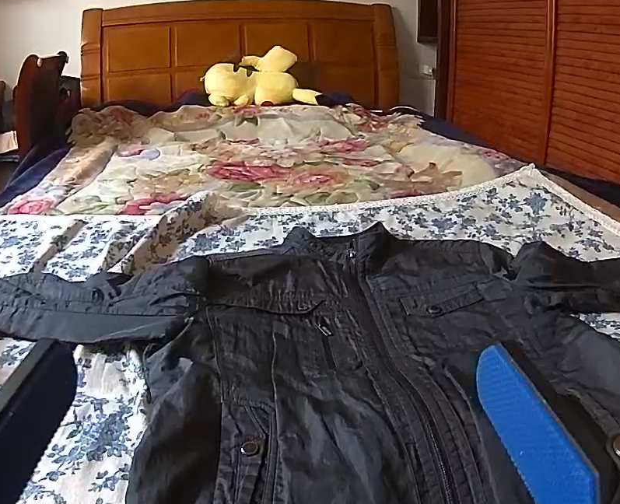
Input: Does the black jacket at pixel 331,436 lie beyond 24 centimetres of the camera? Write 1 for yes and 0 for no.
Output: 1
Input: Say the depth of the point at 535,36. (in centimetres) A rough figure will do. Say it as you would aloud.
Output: One hundred twenty-eight centimetres
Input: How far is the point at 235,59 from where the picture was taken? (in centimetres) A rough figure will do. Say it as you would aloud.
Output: One hundred ninety-six centimetres
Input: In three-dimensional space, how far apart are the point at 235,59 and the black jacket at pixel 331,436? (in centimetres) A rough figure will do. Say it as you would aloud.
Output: One hundred ninety centimetres
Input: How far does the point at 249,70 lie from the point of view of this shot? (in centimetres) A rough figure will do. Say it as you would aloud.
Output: One hundred ninety-one centimetres
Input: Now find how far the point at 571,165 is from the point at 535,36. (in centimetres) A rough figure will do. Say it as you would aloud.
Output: Forty-four centimetres
